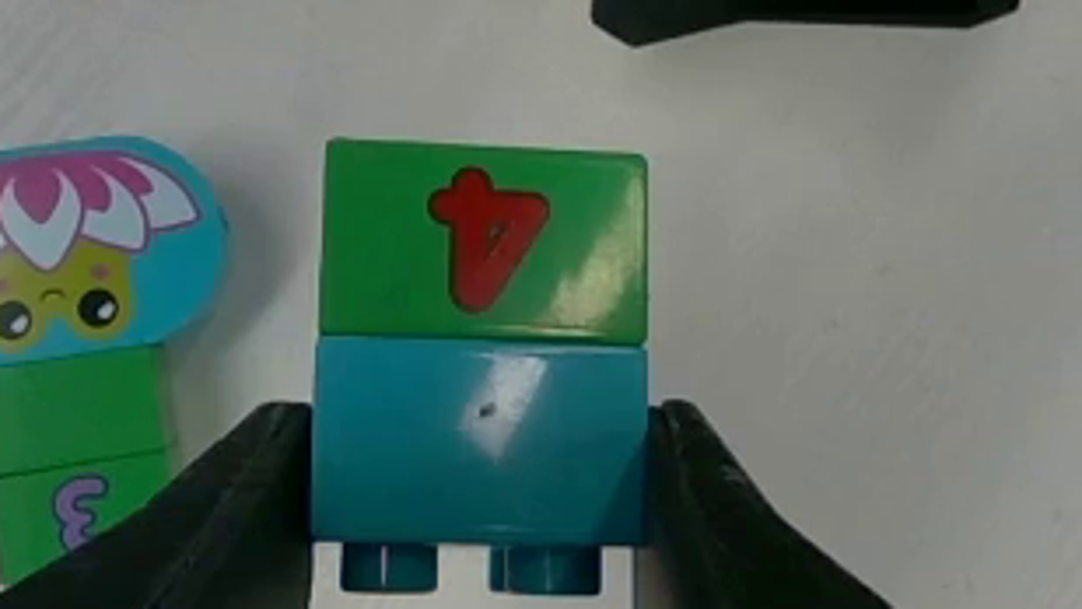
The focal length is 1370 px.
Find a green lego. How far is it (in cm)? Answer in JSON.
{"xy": [446, 243], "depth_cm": 12.9}
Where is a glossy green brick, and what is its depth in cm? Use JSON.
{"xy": [50, 509], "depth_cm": 23.9}
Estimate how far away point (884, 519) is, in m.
0.296
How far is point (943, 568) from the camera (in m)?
0.297
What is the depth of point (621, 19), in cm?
23.7
